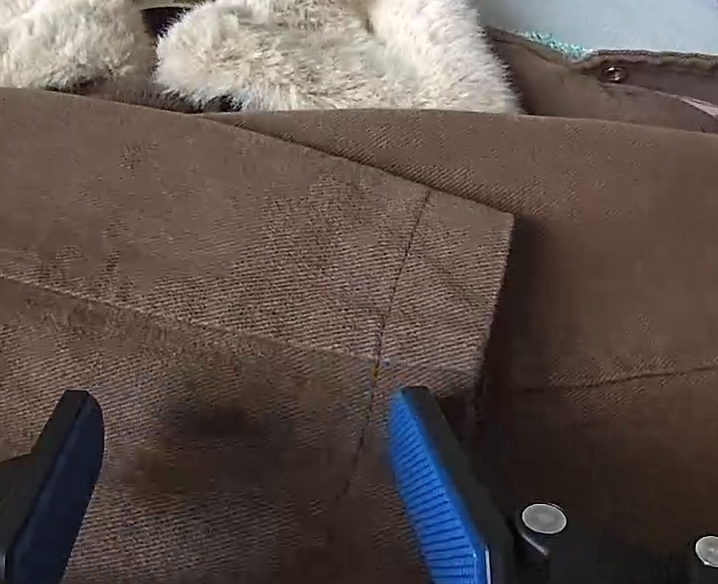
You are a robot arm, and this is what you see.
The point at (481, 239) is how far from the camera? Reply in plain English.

The z-distance from the camera to the point at (481, 239) is 15.0 centimetres.

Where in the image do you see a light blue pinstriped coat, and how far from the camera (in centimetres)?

I don't see the light blue pinstriped coat anywhere in the frame.

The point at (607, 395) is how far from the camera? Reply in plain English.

The point at (607, 395) appears at a camera distance of 13.9 centimetres.

